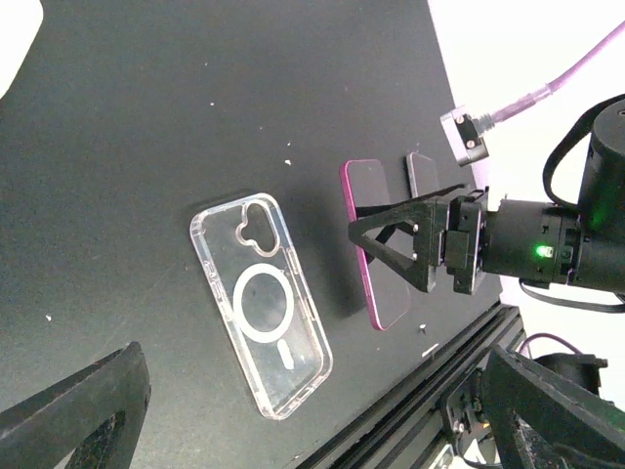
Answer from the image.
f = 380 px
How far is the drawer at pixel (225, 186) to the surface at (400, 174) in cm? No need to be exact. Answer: No drawer visible.
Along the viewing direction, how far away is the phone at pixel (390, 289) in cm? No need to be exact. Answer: 35
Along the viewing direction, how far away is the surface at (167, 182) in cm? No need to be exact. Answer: 24
